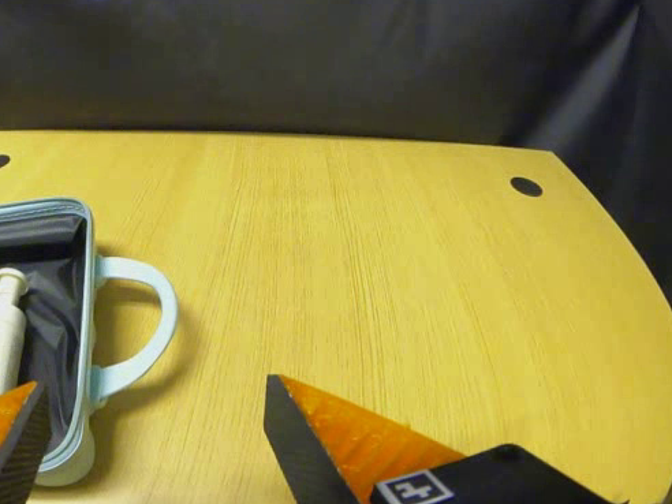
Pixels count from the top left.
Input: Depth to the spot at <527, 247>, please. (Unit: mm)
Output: 582 mm
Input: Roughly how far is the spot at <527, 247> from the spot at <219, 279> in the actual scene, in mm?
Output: 427 mm
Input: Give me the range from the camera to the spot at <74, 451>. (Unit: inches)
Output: 8 in
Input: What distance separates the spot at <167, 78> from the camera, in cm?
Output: 62 cm
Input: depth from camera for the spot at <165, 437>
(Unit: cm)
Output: 30 cm
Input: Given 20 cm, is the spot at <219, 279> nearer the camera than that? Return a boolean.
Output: false
